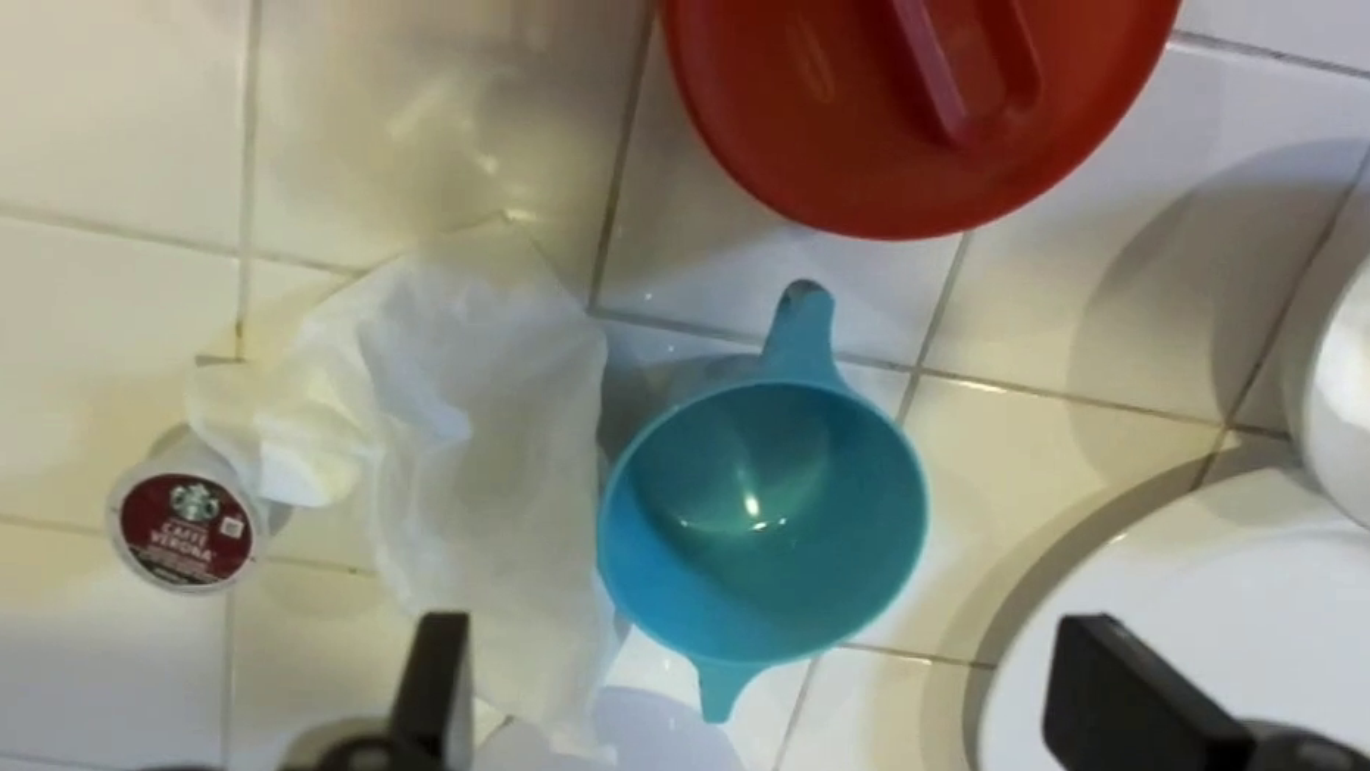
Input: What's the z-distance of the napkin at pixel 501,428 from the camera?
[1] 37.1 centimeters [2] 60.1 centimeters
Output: [1] 37.1 centimeters
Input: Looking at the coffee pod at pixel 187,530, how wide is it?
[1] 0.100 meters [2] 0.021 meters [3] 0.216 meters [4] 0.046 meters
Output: [4] 0.046 meters
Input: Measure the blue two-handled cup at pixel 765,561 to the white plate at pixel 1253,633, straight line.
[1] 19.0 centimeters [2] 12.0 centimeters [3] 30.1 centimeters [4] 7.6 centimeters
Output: [1] 19.0 centimeters
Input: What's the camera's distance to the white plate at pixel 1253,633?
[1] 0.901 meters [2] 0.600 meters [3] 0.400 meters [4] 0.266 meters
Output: [3] 0.400 meters
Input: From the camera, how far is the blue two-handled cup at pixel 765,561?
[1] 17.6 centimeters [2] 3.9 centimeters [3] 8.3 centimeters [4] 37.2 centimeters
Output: [4] 37.2 centimeters
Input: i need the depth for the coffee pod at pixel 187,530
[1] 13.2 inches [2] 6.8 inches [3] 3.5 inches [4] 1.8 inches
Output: [1] 13.2 inches
